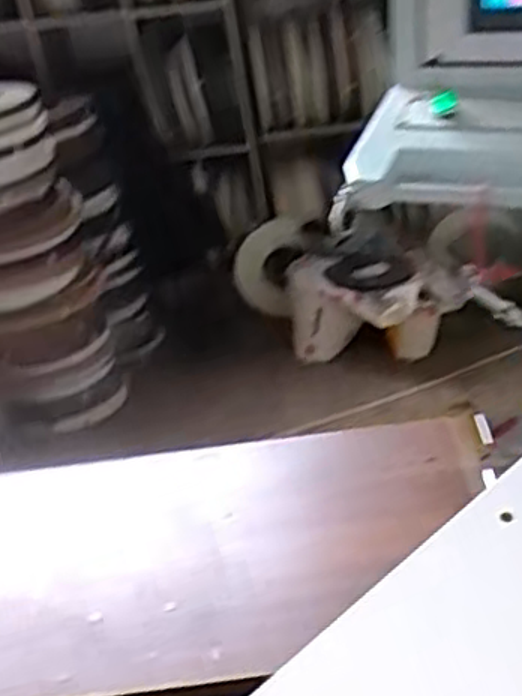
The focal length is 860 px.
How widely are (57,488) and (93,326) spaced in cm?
186.3

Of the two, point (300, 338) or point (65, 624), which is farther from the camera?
point (300, 338)

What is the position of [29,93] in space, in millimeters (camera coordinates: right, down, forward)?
(-655, -724, 2531)

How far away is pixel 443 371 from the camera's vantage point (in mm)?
2858

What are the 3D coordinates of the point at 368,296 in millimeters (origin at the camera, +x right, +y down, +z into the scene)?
(355, -171, 2833)

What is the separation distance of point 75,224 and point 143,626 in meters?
2.12

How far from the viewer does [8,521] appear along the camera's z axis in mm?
1025

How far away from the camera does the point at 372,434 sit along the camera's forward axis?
105.7 centimetres

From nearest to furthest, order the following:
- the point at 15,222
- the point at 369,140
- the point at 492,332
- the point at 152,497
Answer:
the point at 152,497 < the point at 369,140 < the point at 15,222 < the point at 492,332

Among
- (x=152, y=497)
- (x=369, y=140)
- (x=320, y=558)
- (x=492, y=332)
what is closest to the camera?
(x=320, y=558)

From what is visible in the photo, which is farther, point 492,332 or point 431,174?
point 492,332

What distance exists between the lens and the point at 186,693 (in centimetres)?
77.6

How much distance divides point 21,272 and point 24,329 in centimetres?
28.7

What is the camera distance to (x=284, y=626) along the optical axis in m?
0.82

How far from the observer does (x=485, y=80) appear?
3.743ft

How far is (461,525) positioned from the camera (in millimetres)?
748

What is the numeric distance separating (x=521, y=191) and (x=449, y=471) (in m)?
0.34

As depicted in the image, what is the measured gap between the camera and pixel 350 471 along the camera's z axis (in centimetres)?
100.6

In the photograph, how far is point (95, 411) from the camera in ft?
9.22

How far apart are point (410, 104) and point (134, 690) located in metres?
0.80

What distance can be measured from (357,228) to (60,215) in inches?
37.63

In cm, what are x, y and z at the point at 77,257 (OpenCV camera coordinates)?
(-55.9, -27.8, 271.6)

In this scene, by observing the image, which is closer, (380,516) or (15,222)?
(380,516)
